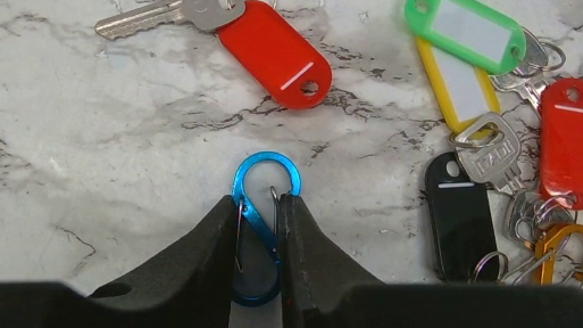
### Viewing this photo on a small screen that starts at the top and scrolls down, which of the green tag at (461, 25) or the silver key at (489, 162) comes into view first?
the green tag

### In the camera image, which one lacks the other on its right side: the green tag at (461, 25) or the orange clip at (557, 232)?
the orange clip

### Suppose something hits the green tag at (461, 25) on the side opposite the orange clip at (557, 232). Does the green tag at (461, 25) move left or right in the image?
right

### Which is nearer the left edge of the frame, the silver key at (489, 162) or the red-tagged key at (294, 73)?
the red-tagged key

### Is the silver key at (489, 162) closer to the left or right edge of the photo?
right

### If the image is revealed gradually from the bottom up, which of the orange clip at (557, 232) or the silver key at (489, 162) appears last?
the silver key

